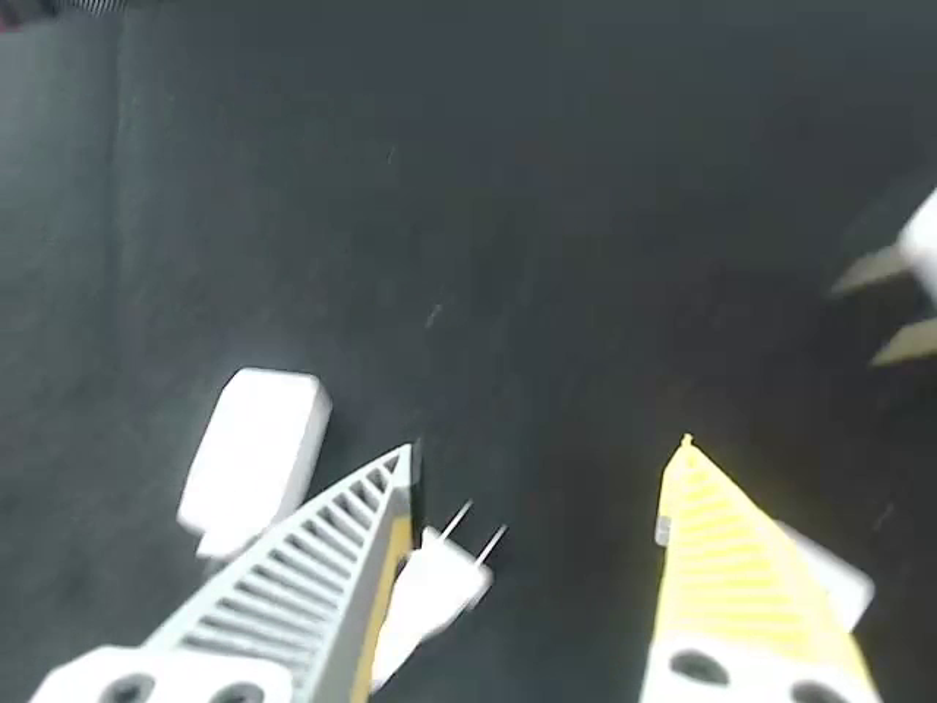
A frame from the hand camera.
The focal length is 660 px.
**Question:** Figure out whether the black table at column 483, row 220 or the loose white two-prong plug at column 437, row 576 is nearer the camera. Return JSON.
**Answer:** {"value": "loose white two-prong plug"}

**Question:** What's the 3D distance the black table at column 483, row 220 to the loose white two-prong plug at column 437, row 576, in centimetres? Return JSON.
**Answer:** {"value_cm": 14.2}

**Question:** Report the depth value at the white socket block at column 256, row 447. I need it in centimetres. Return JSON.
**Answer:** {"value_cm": 20.6}

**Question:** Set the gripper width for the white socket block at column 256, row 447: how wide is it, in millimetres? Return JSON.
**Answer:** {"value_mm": 36}

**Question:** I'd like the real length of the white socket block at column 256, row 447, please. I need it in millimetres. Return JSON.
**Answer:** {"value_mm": 60}

